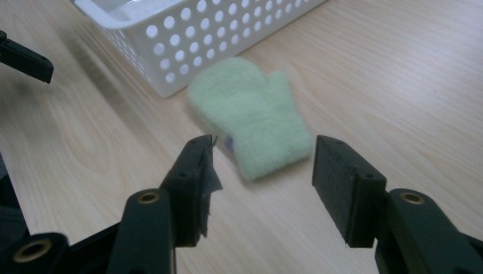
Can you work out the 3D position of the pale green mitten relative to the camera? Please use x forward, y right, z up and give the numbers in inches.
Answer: 8.2, 0.0, 1.2
